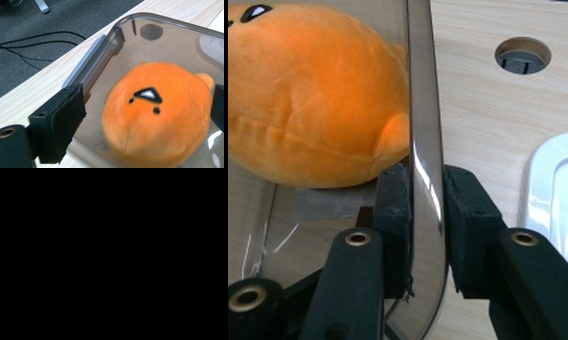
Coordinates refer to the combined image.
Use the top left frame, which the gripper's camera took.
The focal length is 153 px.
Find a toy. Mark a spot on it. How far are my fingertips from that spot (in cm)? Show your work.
Where the fingertips would meet: at (147, 94), depth ≈ 11.4 cm
Toy: at (157, 115), depth ≈ 13.1 cm
Ahead = object depth − fingertip depth = 13.1 − 11.4 = 1.7 cm
Right of the fingertips ≈ 1.1 cm
Down from the fingertips ≈ 2.0 cm
Distance = √(ahead² + right² + down²) = √(1.7² + 1.1² + 2.0²) = 2.8 cm
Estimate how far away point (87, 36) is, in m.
1.194
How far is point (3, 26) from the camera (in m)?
1.307
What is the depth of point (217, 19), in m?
0.320
